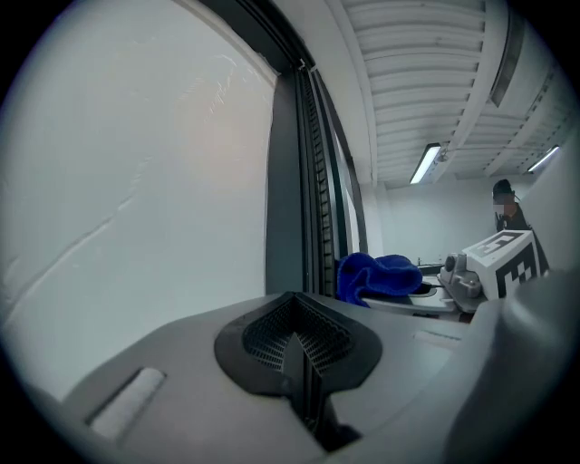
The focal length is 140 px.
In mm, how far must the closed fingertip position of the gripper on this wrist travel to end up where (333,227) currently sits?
83

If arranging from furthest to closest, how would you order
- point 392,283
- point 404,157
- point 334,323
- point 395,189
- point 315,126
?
1. point 395,189
2. point 404,157
3. point 315,126
4. point 392,283
5. point 334,323

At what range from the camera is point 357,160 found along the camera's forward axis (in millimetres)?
1850

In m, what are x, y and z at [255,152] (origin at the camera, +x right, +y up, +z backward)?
(-0.052, 0.109, -0.176)

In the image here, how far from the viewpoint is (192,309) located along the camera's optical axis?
0.088 m

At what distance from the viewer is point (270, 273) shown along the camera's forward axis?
168 millimetres

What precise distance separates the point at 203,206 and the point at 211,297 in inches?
3.25

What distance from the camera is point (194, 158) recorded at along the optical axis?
102 mm

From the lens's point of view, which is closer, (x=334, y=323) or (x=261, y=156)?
(x=334, y=323)

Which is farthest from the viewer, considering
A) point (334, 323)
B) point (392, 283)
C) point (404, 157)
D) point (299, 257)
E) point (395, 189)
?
point (395, 189)

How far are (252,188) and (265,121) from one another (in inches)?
5.75

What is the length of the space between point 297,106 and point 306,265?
0.922ft

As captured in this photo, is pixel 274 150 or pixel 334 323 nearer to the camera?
pixel 334 323

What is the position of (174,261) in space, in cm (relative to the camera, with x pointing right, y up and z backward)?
(-8.9, -2.5, -8.3)

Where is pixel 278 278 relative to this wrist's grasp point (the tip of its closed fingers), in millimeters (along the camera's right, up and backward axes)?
(-24, -7, -52)

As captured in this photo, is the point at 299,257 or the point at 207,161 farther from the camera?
the point at 299,257

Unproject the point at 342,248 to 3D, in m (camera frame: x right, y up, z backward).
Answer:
(0.065, -0.025, -0.170)

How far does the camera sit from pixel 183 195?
9.4 cm

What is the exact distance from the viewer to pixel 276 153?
0.199 meters

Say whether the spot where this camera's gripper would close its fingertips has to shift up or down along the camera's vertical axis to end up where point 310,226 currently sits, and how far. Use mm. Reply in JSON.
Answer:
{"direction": "up", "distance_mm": 57}

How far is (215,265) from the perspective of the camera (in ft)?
0.372

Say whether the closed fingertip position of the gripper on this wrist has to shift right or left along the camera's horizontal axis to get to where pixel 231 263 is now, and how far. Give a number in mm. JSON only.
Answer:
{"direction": "left", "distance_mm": 69}

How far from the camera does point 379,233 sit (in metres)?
2.225

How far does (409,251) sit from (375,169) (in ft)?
5.898

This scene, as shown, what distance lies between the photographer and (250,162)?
0.167 metres

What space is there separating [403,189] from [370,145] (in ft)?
6.115

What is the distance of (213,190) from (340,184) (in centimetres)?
16.8
